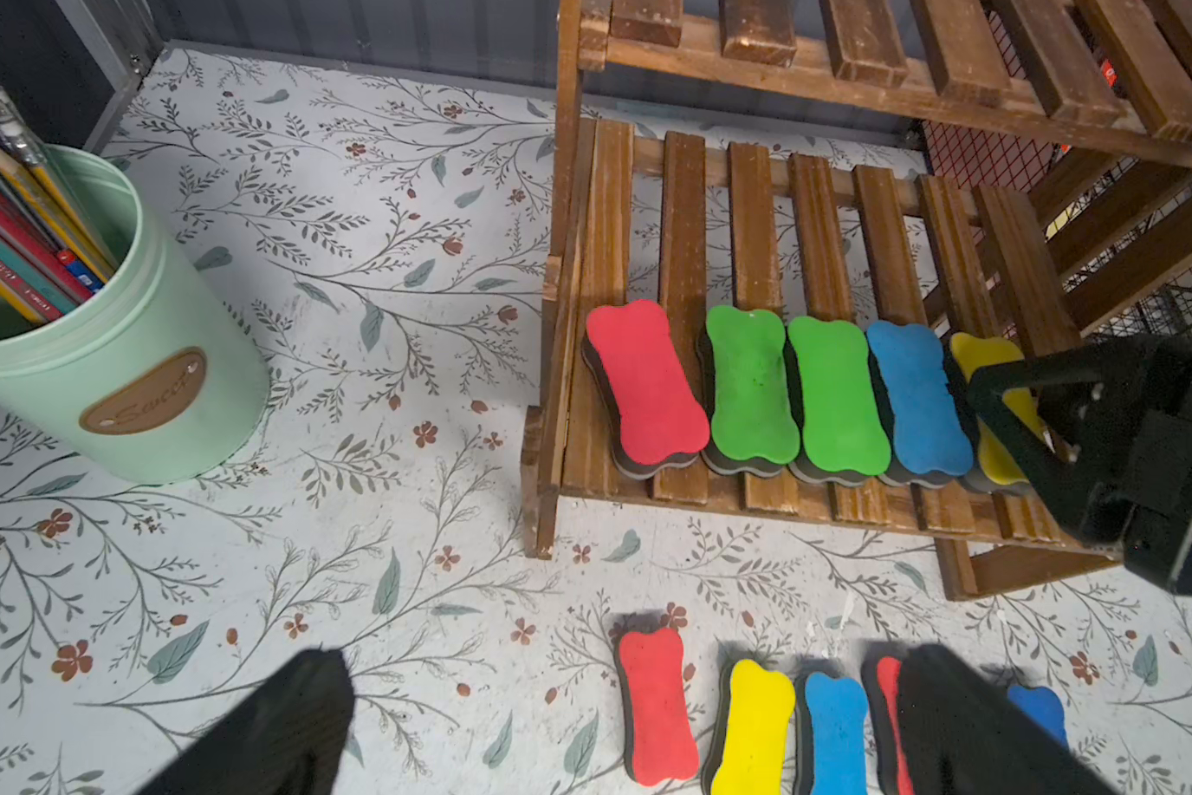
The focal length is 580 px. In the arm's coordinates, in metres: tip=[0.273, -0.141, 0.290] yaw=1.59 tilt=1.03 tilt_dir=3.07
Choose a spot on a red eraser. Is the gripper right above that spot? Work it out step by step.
Red eraser: pixel (664, 755)
Where the gripper would land: (544, 716)
Error right in the image: about 0.065 m
Error up in the image: about -0.017 m
Image right, in the arm's axes = (cos(yaw), sin(yaw)) = (cos(1.59), sin(1.59)) = (-0.019, 1.000)
Image up, in the arm's axes = (-sin(yaw), cos(yaw)) = (-1.000, -0.019)
Move = error right * image right + error up * image up = 0.065 * (-0.019, 1.000) + (-0.017) * (-1.000, -0.019) = (0.016, 0.065) m
Target = tip + move = (0.273, -0.141) + (0.016, 0.065) = (0.289, -0.076) m
Distance to move = sqrt(0.016^2 + 0.065^2) = 0.067 m
Lined up (within 0.02 m)? 0.067 >= 0.02, so no
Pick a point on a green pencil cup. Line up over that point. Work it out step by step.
Green pencil cup: pixel (139, 380)
Where the gripper would land: (544, 716)
Error right in the image: about -0.208 m
Error up in the image: about 0.129 m
Image right, in the arm's axes = (cos(yaw), sin(yaw)) = (cos(1.59), sin(1.59)) = (-0.019, 1.000)
Image up, in the arm's axes = (-sin(yaw), cos(yaw)) = (-1.000, -0.019)
Move = error right * image right + error up * image up = -0.208 * (-0.019, 1.000) + 0.129 * (-1.000, -0.019) = (-0.125, -0.210) m
Target = tip + move = (0.273, -0.141) + (-0.125, -0.210) = (0.148, -0.351) m
Distance to move = sqrt((-0.125)^2 + (-0.210)^2) = 0.244 m
Lined up already (within 0.02 m)? 0.244 >= 0.02, so no
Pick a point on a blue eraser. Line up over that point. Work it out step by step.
Blue eraser: pixel (837, 705)
Where the gripper would land: (544, 716)
Error right in the image: about 0.167 m
Error up in the image: about 0.004 m
Image right, in the arm's axes = (cos(yaw), sin(yaw)) = (cos(1.59), sin(1.59)) = (-0.019, 1.000)
Image up, in the arm's axes = (-sin(yaw), cos(yaw)) = (-1.000, -0.019)
Move = error right * image right + error up * image up = 0.167 * (-0.019, 1.000) + 0.004 * (-1.000, -0.019) = (-0.007, 0.167) m
Target = tip + move = (0.273, -0.141) + (-0.007, 0.167) = (0.266, 0.026) m
Distance to move = sqrt((-0.007)^2 + 0.167^2) = 0.167 m
Lined up already (within 0.02 m)? 0.167 >= 0.02, so no
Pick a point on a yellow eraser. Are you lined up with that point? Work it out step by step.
Yellow eraser: pixel (762, 690)
Where the gripper would land: (544, 716)
Error right in the image: about 0.123 m
Error up in the image: about 0.012 m
Image right, in the arm's axes = (cos(yaw), sin(yaw)) = (cos(1.59), sin(1.59)) = (-0.019, 1.000)
Image up, in the arm's axes = (-sin(yaw), cos(yaw)) = (-1.000, -0.019)
Move = error right * image right + error up * image up = 0.123 * (-0.019, 1.000) + 0.012 * (-1.000, -0.019) = (-0.014, 0.123) m
Target = tip + move = (0.273, -0.141) + (-0.014, 0.123) = (0.259, -0.018) m
Distance to move = sqrt((-0.014)^2 + 0.123^2) = 0.124 m
Lined up (within 0.02 m)? 0.124 >= 0.02, so no
